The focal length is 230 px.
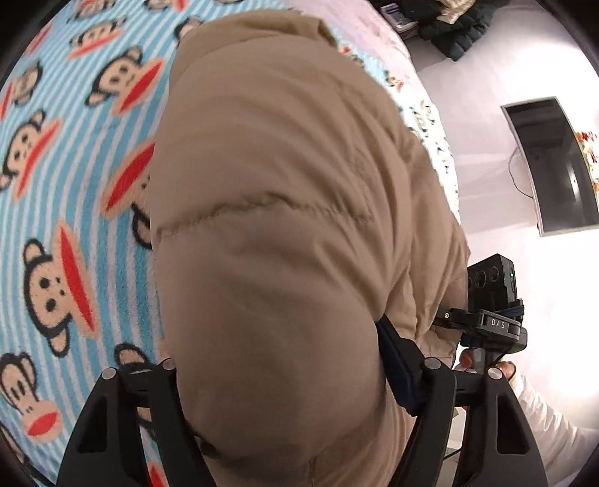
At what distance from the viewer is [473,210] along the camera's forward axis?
3.350 ft

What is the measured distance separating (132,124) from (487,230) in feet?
4.738

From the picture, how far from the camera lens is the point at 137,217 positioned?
134 mm

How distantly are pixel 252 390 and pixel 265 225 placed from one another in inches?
1.99

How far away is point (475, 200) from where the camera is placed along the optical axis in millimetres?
1003

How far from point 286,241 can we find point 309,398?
0.163 ft

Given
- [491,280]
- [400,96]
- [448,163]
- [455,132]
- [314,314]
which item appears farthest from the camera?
[455,132]

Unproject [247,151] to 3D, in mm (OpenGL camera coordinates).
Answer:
(-18, 35, -71)

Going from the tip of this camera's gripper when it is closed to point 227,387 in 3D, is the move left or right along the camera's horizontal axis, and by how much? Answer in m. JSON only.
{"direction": "left", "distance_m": 0.022}

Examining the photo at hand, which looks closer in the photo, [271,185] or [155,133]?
[271,185]

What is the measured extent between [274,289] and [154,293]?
11.8 centimetres

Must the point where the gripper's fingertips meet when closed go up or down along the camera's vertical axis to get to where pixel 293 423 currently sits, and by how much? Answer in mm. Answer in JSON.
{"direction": "down", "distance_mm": 18}

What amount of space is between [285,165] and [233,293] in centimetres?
4.5

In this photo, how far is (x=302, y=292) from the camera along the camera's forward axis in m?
0.069

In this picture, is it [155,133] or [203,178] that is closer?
[203,178]

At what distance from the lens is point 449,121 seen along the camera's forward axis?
3.377 feet

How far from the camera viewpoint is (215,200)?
0.070 m

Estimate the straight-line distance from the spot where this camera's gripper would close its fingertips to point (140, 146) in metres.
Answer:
0.179

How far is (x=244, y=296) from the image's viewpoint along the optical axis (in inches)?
2.58

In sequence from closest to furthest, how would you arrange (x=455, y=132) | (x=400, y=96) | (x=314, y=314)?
1. (x=314, y=314)
2. (x=400, y=96)
3. (x=455, y=132)

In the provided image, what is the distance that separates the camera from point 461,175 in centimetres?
104.4

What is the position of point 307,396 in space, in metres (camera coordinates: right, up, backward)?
(0.002, -0.044, -0.062)

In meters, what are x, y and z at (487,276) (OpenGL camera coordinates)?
(0.191, -0.021, -0.181)

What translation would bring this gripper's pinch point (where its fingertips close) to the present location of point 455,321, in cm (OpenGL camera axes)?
(13.2, -2.1, -2.9)

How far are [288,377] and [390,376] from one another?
4.7 centimetres

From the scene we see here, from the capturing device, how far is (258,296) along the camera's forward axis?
6.6 centimetres

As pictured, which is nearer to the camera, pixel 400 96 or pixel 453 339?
pixel 453 339
